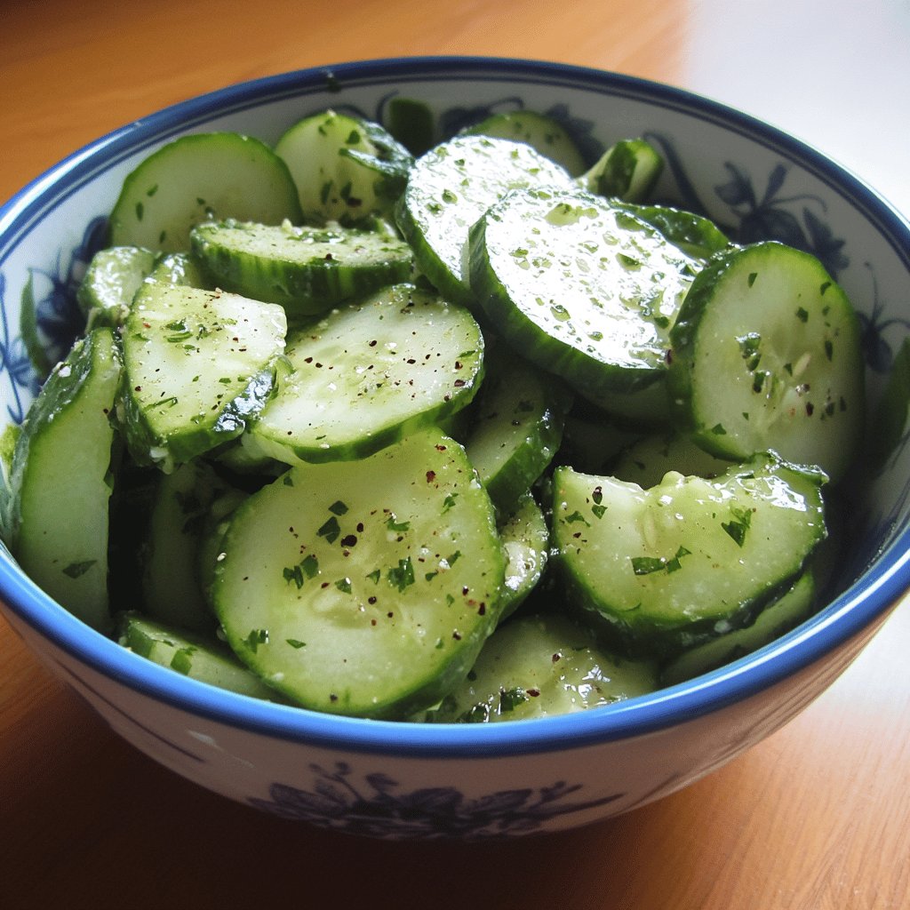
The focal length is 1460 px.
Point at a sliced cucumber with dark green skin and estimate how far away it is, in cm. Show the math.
Location: (70, 469)
Endpoints: (62, 603), (78, 341)
Size in the image = sqrt((78 - 62)**2 + (603 - 341)**2) = 262 px
Physical size ~ 4.2 cm
Distance from the camera = focal length * physical size / size in the image = 1460 * 4.2 / 262 = 23.4 cm
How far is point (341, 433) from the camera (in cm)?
22.7
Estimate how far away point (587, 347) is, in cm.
24.3
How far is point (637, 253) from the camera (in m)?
0.268
